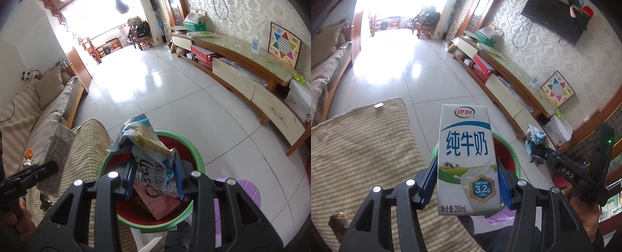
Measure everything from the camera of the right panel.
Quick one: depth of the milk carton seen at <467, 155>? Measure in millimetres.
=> 102
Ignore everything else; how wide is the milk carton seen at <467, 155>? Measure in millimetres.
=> 51
